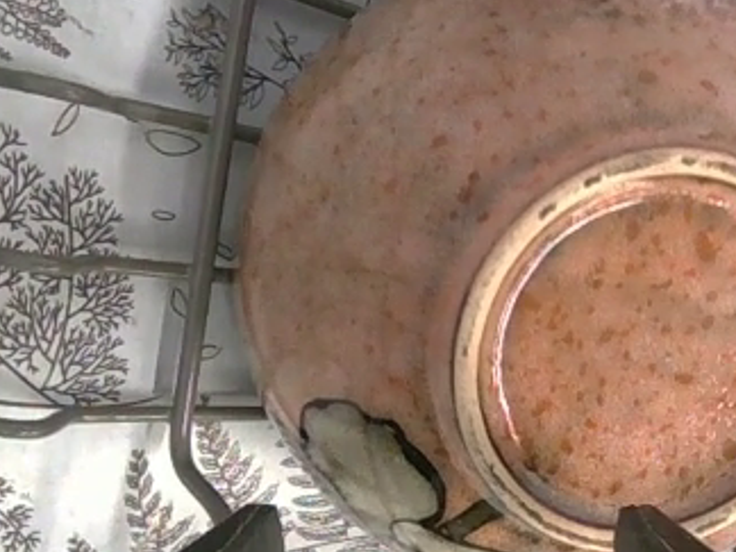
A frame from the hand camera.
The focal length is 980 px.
The depth of the point at (314, 348) is 6.6 inches.
The depth of the point at (707, 482) is 6.4 inches.
The depth of the point at (23, 216) is 7.2 inches.
